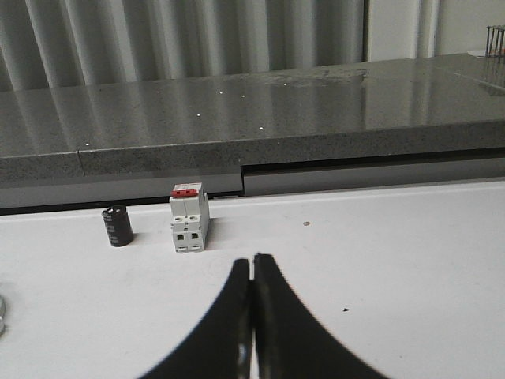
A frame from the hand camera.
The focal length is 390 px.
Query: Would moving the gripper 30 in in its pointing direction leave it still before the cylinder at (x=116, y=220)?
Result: no
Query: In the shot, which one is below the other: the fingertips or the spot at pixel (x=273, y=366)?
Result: the spot at pixel (x=273, y=366)
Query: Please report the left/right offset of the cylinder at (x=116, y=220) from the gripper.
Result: left by 17.2 cm
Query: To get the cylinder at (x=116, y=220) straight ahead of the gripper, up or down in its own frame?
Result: down
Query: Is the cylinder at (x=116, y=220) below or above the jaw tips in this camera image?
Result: above
